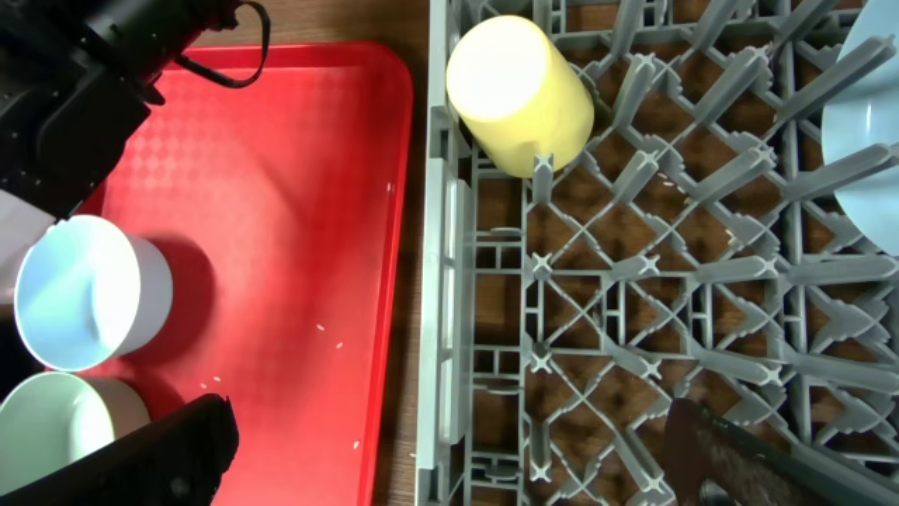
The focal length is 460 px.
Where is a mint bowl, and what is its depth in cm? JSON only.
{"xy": [51, 420], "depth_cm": 36.2}
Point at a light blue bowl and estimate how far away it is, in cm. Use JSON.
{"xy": [77, 294], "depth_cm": 37.7}
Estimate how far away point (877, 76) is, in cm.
24.8
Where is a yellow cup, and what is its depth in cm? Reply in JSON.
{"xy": [513, 92], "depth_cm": 23.4}
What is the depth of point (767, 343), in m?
0.280
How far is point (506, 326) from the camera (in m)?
0.320
